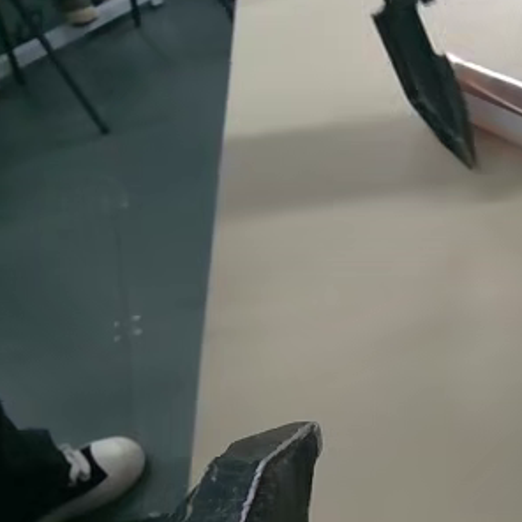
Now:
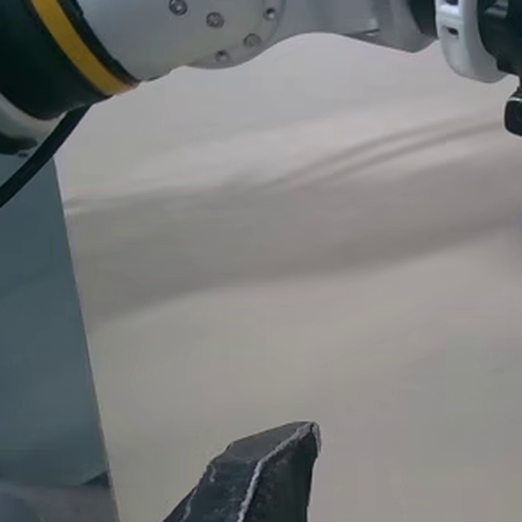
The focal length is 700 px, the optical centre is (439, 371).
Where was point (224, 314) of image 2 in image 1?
[344, 432]
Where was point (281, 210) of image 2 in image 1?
[432, 307]
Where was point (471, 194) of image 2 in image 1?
out of view
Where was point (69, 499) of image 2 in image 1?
out of view
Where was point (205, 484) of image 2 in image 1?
on the gripper
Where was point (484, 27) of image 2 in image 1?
moved
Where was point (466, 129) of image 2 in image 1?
out of view
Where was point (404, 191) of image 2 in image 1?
out of view
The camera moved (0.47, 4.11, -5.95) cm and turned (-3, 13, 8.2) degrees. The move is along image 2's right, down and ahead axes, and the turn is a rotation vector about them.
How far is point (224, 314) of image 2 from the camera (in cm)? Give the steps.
In image 1: (344, 432)
Lens distortion: small
Corrected for the turn = (344, 432) rotated by (3, -13, -8.2) degrees = (183, 423)
Shift in y = 423 − 314 = 109 px
Pixels from centre = 423 − 371 = 52 px
Depth = (focal length × move down − pixels from centre × move ahead) / shift = (700 × 4.11 − 52 × (-5.95)) / 109 = (2877 − (-309.4)) / 109 = 3186.4 / 109 = 29.2 cm
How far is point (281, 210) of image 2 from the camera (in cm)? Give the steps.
In image 1: (432, 307)
Lens distortion: small
Corrected for the turn = (432, 307) rotated by (3, -13, -8.2) degrees = (258, 281)
Shift in y = 281 − 210 = 71 px
Pixels from centre = 281 − 371 = -90 px
Depth = (focal length × move down − pixels from centre × move ahead) / shift = (700 × 4.11 − (-90) × (-5.95)) / 71 = (2877 − 535.5) / 71 = 2341.5 / 71 = 33.0 cm
